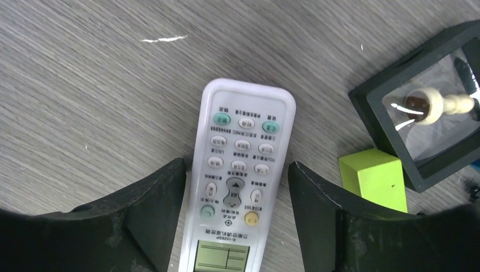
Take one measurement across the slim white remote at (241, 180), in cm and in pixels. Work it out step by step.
Actual size ≈ 4.7 cm
Endpoints: (192, 173), (277, 186)
Size in pixels = sqrt((277 - 192)^2 + (186 - 173)^2) = 86 px
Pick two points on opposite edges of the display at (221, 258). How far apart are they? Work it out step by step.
Actual size ≈ 2.9 cm
Endpoints: (196, 255), (246, 262)
Size in pixels = sqrt((246 - 196)^2 + (262 - 255)^2) = 50 px
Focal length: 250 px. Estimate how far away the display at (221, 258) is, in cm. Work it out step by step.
Distance from the camera = focal length * actual size / size in pixels = 250 * 2.9 / 50 = 14.5 cm
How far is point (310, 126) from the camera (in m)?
0.149
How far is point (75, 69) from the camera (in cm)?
13.7
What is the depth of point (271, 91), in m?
0.122
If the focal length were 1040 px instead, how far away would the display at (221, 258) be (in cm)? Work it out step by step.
Distance from the camera = focal length * actual size / size in pixels = 1040 * 2.9 / 50 = 60.3 cm
